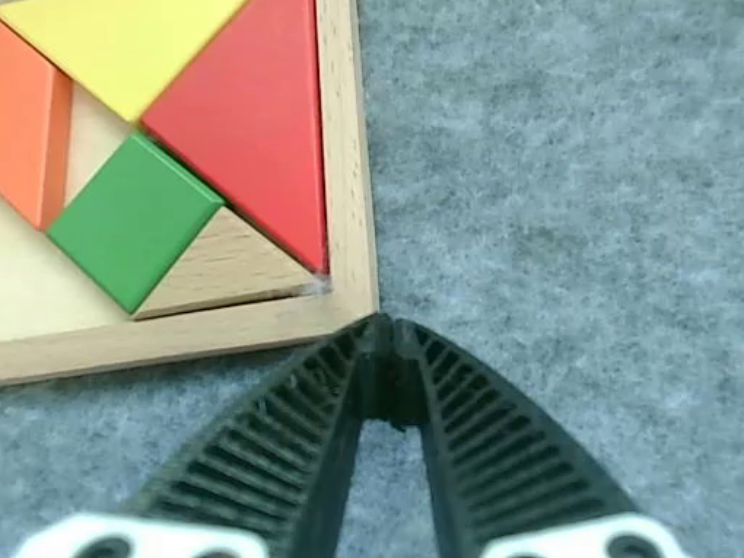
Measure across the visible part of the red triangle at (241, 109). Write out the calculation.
Actual span ≈ 4.6 cm
Edge pixels: (143, 115), (318, 106)
Span in the image = √((318 - 143)² + (115 - 106)²) = 175 px
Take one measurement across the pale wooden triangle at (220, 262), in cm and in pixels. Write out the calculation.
Actual span ≈ 2.2 cm
Edge pixels: (213, 216), (227, 304)
Span in the image = √((227 - 213)² + (304 - 216)²) = 89 px
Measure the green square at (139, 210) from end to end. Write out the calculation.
Actual span ≈ 3.3 cm
Edge pixels: (88, 273), (177, 165)
Span in the image = √((177 - 88)² + (273 - 165)²) = 140 px
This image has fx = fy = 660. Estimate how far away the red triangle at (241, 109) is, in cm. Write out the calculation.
Distance from the camera = focal length · actual span / span in the image = 660 · 4.6 / 175 = 17.3 cm
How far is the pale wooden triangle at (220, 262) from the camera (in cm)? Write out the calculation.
Distance from the camera = focal length · actual span / span in the image = 660 · 2.2 / 89 = 16.3 cm
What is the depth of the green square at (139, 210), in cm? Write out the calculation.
Distance from the camera = focal length · actual span / span in the image = 660 · 3.3 / 140 = 15.6 cm
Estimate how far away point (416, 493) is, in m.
0.137
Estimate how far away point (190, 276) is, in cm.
15.3
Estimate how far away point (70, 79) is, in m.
0.181
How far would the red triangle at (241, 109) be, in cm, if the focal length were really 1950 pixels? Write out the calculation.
Distance from the camera = focal length · actual span / span in the image = 1950 · 4.6 / 175 = 51.3 cm
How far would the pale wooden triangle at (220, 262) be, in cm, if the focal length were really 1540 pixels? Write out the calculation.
Distance from the camera = focal length · actual span / span in the image = 1540 · 2.2 / 89 = 38.1 cm
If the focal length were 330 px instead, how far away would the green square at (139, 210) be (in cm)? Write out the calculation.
Distance from the camera = focal length · actual span / span in the image = 330 · 3.3 / 140 = 7.8 cm
